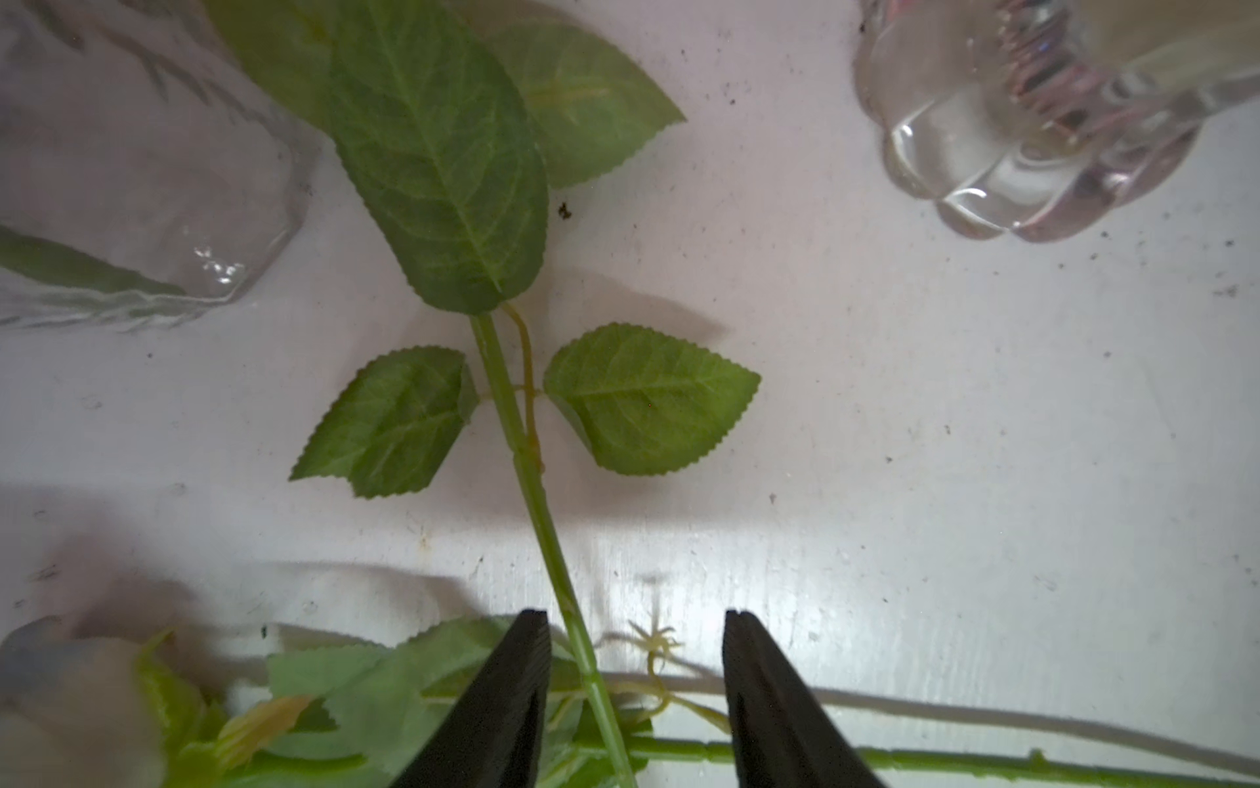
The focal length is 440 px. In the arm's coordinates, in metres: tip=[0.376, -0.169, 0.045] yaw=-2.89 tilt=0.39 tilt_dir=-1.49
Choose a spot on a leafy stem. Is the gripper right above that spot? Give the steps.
Leafy stem: at (483, 324)
Where the gripper would land: (624, 565)
Error right in the image: about -0.034 m
Error up in the image: about 0.064 m
Image right, in the arm's axes = (cos(yaw), sin(yaw)) = (cos(-2.89), sin(-2.89)) = (-0.969, -0.249)
Image up, in the arm's axes = (-sin(yaw), cos(yaw)) = (0.249, -0.969)
Move = error right * image right + error up * image up = -0.034 * (-0.969, -0.249) + 0.064 * (0.249, -0.969) = (0.049, -0.054) m
New position = tip + move = (0.376, -0.169) + (0.049, -0.054) = (0.425, -0.223) m
Distance to move = sqrt(0.049^2 + (-0.054)^2) = 0.073 m
Lined up (within 0.02 m)? 0.073 >= 0.02, so no
